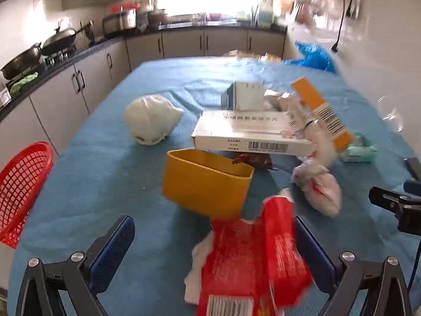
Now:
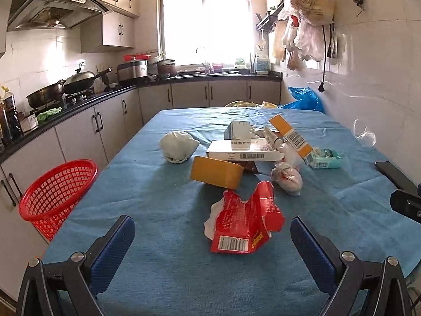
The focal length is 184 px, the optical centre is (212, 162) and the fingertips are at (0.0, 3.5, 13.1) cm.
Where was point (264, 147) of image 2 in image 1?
[287, 130]
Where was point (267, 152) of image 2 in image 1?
[293, 141]
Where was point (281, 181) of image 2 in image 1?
[310, 193]
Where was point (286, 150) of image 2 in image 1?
[319, 139]
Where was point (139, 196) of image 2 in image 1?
[94, 209]
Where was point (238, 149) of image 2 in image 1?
[244, 132]
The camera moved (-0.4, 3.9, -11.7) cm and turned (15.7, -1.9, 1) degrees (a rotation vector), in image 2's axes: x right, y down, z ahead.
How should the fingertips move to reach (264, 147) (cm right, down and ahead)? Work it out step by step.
Match in image 1: (287, 130)
Lens distortion: small
Without the rotation = (287, 130) rotated by (-15.7, 1.9, -1) degrees = (293, 179)
Disparity in y = 179 - 147 = 32 px
Pixels from centre = 179 - 162 = 17 px
Depth = (focal length * move down - pixels from centre * move ahead) / disparity = (184 * 3.9 - 17 * (-11.7)) / 32 = (717.6 - (-198.9)) / 32 = 916.5 / 32 = 28.6 cm
Right of the camera: about 8.3 cm
Down from the camera: about -2.5 cm
Offset = (right, down, depth) - fingertips = (8.3, -2.5, 28.6) - (0.0, 3.5, 13.1) = (8.3, -6.0, 15.5) cm
Between the fingers? no
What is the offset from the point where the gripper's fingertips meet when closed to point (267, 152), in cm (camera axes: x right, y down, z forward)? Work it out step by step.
Match in image 1: (293, 141)
Lens distortion: small
Without the rotation = (293, 141) rotated by (-15.7, 1.9, -1) degrees = (301, 190)
Disparity in y = 190 - 152 = 38 px
Pixels from centre = 190 - 162 = 28 px
Depth = (focal length * move down - pixels from centre * move ahead) / disparity = (184 * 3.9 - 28 * (-11.7)) / 38 = (717.6 - (-327.6)) / 38 = 1045.2 / 38 = 27.5 cm
Right of the camera: about 8.5 cm
Down from the camera: about -1.7 cm
Offset = (right, down, depth) - fingertips = (8.5, -1.7, 27.5) - (0.0, 3.5, 13.1) = (8.5, -5.2, 14.4) cm
Between the fingers? no
